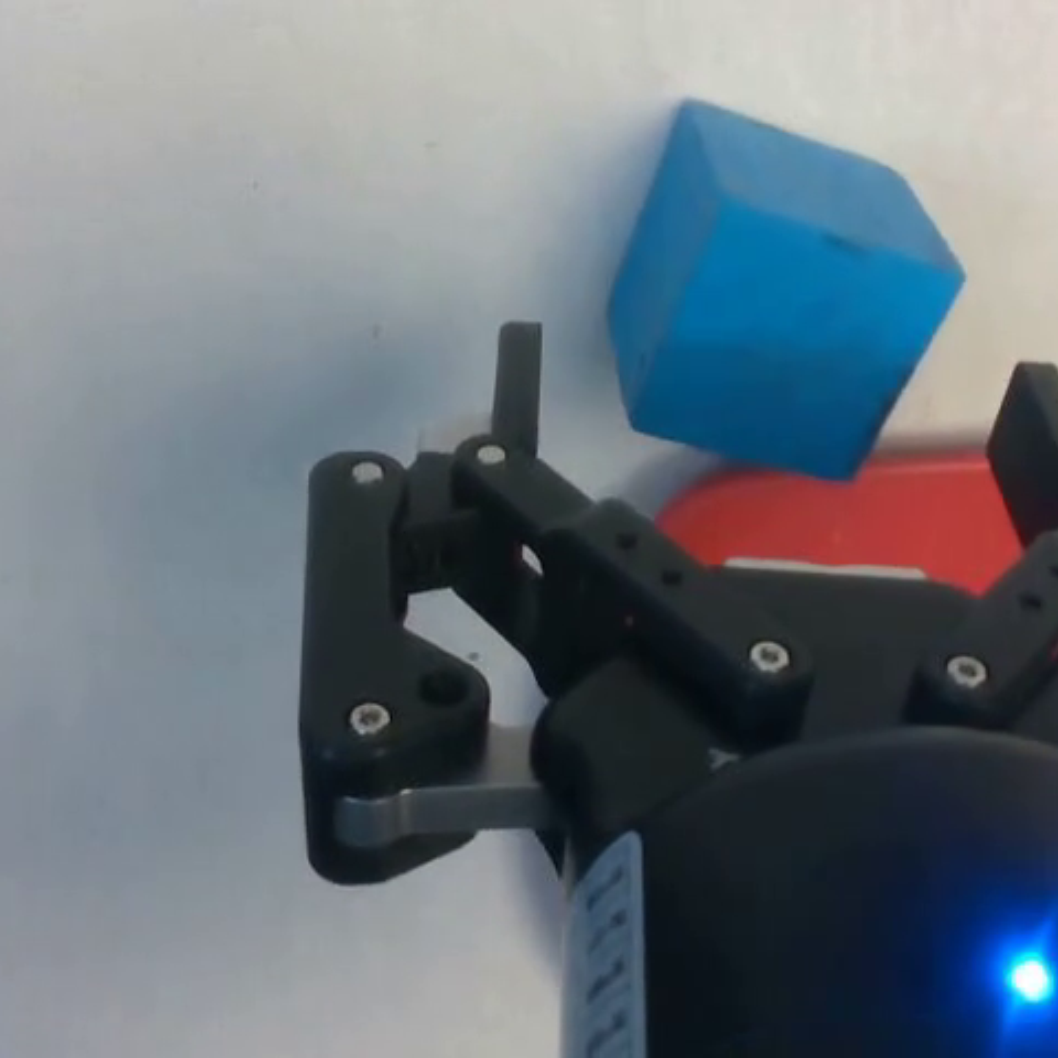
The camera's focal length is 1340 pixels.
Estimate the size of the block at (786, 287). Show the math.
True size ~ 6.7 cm
Opposite edges: (728, 457), (834, 148)
Apparent size = sqrt((834 - 728)**2 + (457 - 148)**2) = 327 px
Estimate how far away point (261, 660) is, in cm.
35.4
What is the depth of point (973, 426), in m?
0.324
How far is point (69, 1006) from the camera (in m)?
0.440
